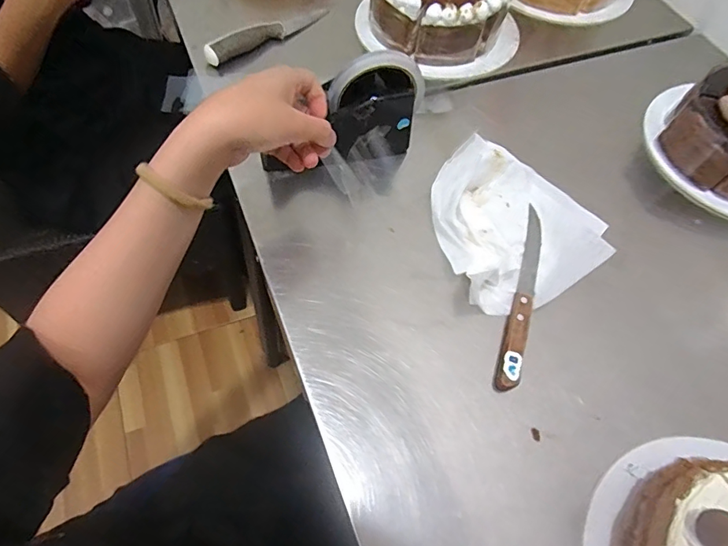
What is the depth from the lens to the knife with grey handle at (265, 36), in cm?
56.0
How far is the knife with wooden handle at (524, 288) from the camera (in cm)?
41.6
